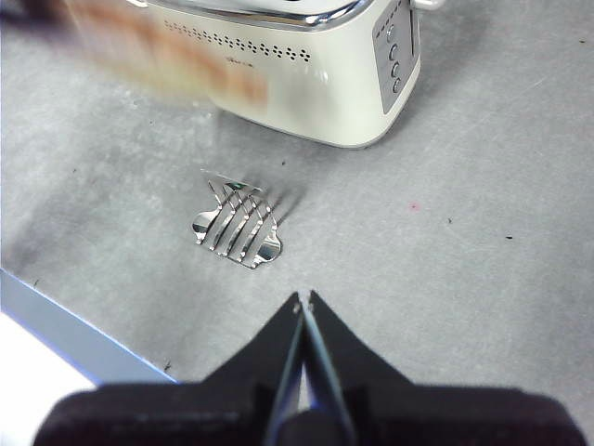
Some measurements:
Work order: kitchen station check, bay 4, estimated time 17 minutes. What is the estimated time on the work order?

The estimated time is 17 minutes.

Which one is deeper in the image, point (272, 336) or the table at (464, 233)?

the table at (464, 233)

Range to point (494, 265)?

378 mm

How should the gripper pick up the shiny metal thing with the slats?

Grip it gently by one of its thin metal edges so the slats don't bend.

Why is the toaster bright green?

It isn't green; the toaster is cream-coloured.

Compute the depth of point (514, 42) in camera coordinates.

473 mm

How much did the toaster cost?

The photo can't tell.

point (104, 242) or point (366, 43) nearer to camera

point (366, 43)

